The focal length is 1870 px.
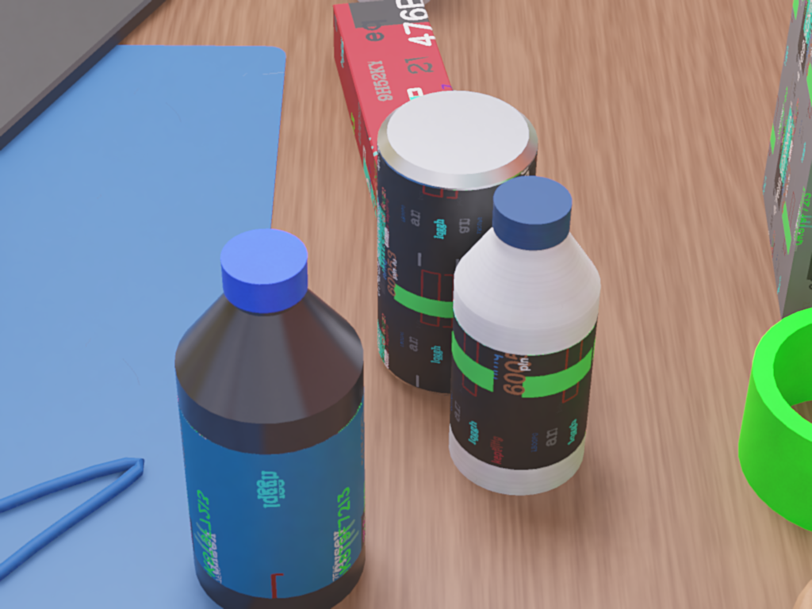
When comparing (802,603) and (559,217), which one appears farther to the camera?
(559,217)

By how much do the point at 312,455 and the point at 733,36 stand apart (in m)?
0.48

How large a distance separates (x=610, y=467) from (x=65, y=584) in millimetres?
231

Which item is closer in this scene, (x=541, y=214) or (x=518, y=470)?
(x=541, y=214)

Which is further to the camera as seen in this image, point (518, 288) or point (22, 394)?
point (22, 394)

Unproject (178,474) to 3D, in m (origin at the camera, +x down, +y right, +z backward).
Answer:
(0.071, -0.096, -0.783)

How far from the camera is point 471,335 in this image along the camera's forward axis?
734 mm

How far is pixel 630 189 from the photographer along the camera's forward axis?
937 mm

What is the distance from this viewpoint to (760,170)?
0.95 meters

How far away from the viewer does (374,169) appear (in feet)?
2.96

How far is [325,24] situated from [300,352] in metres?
0.43

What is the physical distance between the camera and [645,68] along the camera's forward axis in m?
1.02

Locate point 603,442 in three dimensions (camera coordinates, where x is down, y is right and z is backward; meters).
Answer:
(0.059, 0.085, -0.802)

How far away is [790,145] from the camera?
0.86 meters

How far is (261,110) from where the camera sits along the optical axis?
38.66 inches

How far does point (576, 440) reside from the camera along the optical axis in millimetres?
774

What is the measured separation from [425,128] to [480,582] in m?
0.18

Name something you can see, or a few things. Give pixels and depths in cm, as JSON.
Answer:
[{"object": "bottle", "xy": [523, 344], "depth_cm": 72.3}]
